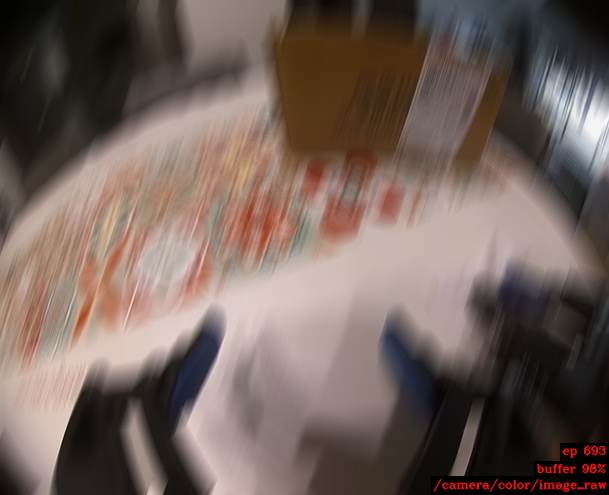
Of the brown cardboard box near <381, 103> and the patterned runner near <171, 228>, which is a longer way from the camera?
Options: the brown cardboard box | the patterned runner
the patterned runner
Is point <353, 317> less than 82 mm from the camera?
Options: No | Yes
No
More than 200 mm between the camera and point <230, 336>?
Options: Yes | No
No
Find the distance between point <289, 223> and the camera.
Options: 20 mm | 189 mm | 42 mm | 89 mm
189 mm
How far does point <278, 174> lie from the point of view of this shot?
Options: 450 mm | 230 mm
230 mm
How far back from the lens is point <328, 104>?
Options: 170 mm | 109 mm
170 mm
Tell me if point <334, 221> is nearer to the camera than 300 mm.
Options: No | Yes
Yes
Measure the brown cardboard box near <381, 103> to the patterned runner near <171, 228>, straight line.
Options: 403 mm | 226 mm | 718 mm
226 mm
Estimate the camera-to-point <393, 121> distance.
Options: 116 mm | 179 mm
179 mm
